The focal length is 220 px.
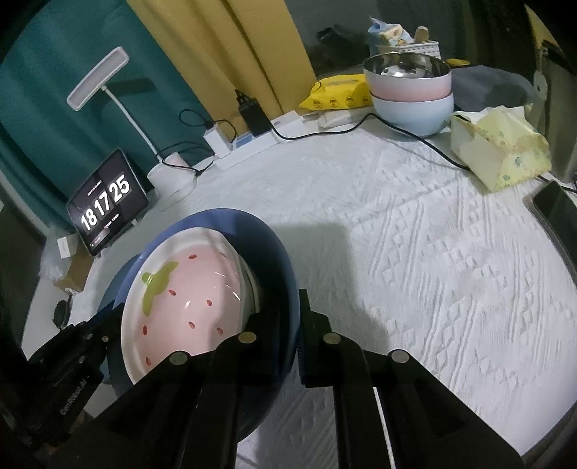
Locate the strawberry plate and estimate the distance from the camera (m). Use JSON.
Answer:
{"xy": [188, 299], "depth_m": 0.168}

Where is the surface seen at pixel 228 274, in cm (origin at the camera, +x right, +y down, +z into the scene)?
(-4.0, 2.7, 15.0)

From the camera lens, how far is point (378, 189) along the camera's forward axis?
22.4cm

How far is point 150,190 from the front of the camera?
1.639ft

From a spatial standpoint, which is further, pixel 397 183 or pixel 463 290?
pixel 397 183

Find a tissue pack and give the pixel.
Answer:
(501,147)

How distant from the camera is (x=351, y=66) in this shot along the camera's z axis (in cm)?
52.7

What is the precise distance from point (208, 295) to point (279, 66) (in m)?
0.399

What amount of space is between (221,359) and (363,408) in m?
0.050

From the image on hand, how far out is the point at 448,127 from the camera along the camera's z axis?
8.67 inches

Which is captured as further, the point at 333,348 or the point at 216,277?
the point at 216,277

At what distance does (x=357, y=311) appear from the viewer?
0.158 metres

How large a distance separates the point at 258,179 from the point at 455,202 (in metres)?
0.271

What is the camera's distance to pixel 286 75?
1.125 feet

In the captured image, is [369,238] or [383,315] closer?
[383,315]

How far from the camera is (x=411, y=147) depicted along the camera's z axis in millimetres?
241

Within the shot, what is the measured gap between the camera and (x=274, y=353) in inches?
3.00

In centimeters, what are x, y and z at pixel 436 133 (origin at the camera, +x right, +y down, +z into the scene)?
(20.8, -14.0, 23.1)

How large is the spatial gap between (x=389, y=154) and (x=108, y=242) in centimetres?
62.5
